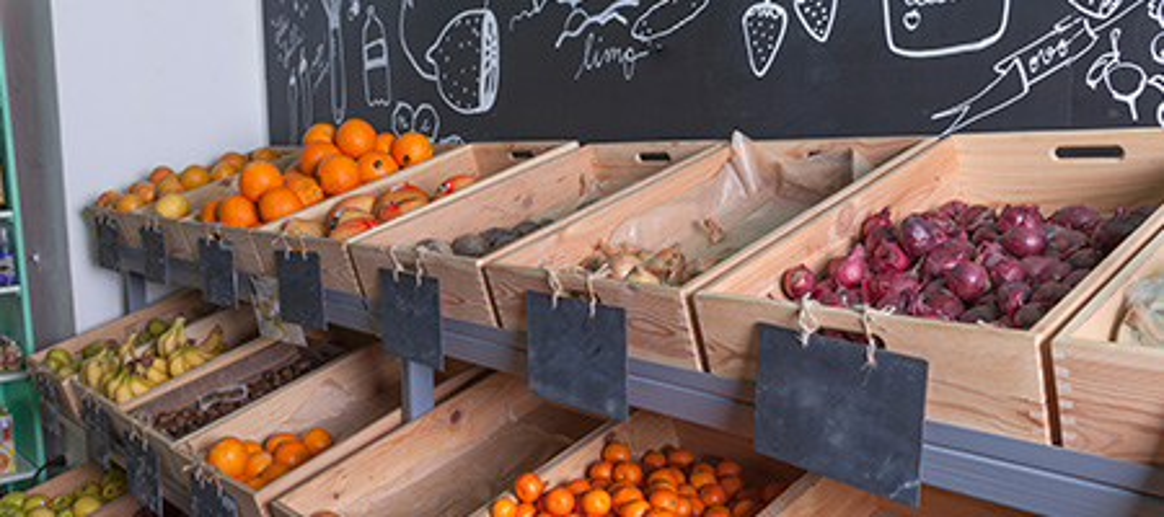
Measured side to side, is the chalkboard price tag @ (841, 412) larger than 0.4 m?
no
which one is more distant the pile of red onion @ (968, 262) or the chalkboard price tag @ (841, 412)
the pile of red onion
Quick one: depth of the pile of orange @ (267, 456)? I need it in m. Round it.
2.1 m
